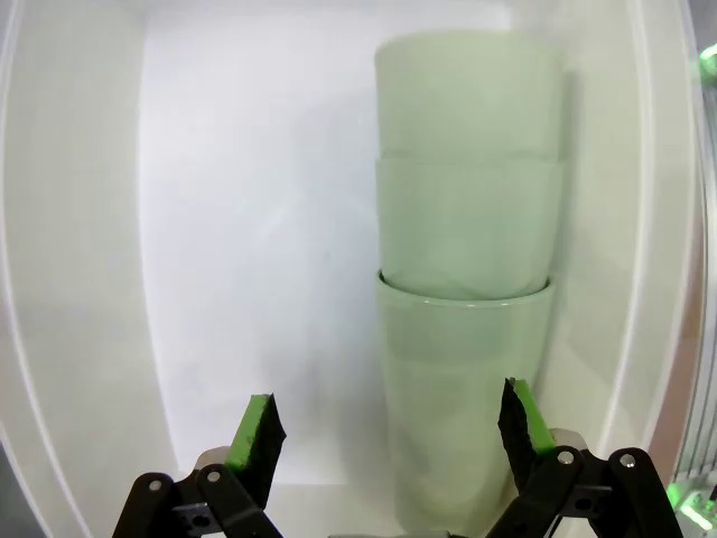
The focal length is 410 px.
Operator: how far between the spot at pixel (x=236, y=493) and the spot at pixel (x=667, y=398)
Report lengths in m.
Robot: 0.396 m
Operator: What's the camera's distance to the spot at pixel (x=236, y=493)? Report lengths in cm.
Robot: 8.6 cm
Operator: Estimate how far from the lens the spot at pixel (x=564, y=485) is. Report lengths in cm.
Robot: 8.0 cm
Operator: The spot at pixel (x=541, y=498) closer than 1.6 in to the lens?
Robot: No
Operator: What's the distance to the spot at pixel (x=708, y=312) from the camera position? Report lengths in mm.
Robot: 383 mm
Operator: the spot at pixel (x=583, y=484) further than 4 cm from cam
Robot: Yes
